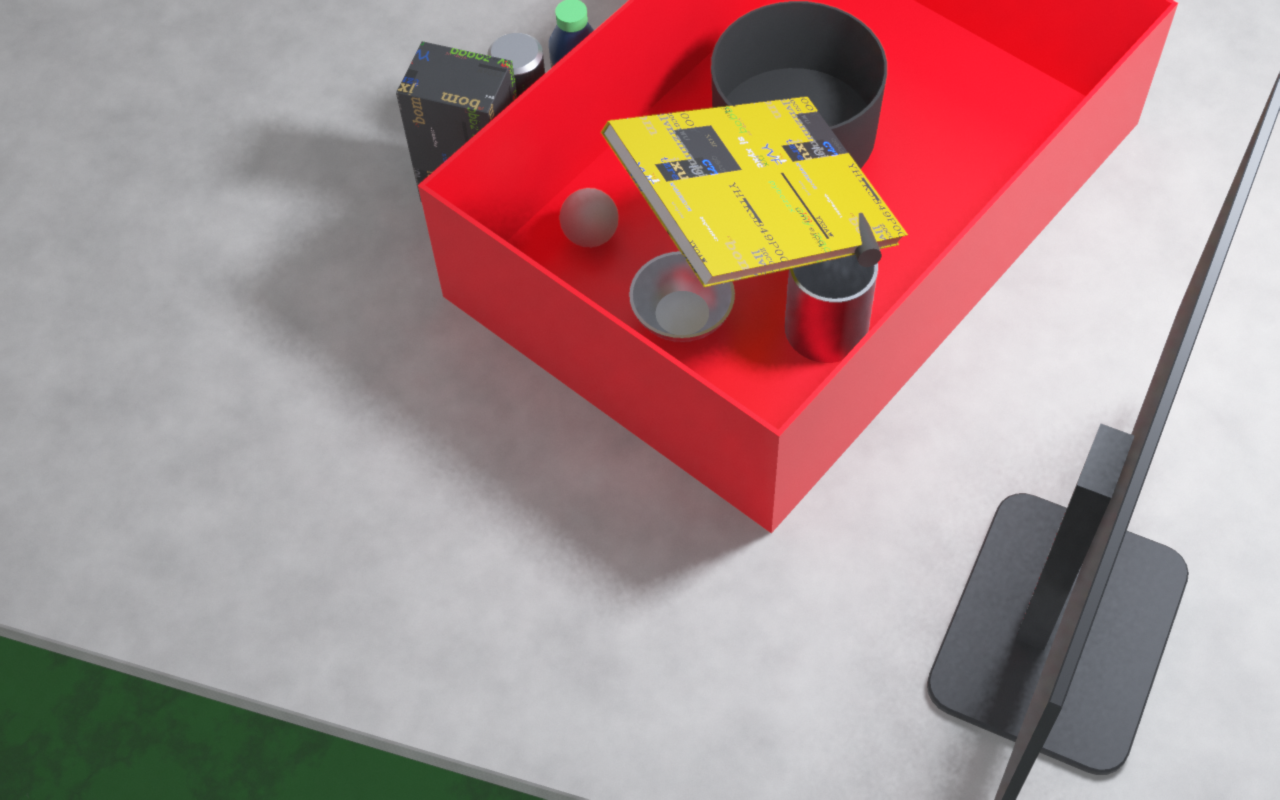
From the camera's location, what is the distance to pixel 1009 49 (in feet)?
5.768

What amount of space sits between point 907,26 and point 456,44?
47.7 cm

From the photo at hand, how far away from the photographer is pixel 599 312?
1.408m

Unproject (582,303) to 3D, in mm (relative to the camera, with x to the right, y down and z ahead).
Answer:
(-48, -81, 1418)

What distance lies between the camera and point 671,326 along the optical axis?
1593 mm

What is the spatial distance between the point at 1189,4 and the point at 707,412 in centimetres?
78.6

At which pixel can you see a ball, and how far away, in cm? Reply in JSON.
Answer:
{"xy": [589, 217], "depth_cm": 160.4}

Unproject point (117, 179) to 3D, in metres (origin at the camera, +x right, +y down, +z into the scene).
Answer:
(-0.529, -0.223, 1.714)

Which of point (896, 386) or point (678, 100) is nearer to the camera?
point (896, 386)

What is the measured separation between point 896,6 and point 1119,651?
29.62 inches

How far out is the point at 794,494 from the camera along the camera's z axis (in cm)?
147.1

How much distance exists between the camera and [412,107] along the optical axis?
156.0cm

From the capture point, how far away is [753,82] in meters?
1.743

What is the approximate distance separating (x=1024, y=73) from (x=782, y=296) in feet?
1.244

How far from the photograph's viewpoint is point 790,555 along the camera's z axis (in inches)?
57.98

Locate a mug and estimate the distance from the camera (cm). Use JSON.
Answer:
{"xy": [827, 318], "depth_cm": 150.9}

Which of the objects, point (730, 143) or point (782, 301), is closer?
point (730, 143)

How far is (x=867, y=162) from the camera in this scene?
169.3 cm
